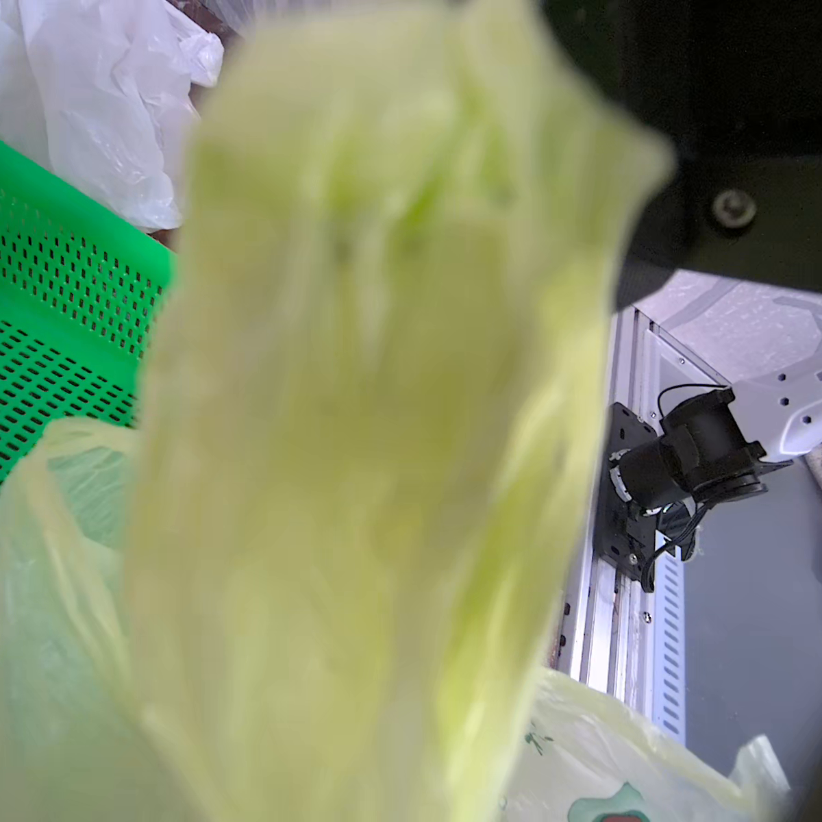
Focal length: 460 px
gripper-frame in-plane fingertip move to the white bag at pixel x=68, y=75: 17.2 centimeters left, 12.8 centimeters up
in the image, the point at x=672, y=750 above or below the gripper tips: below
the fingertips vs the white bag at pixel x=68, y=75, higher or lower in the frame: lower
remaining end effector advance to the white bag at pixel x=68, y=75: 25.0 centimeters
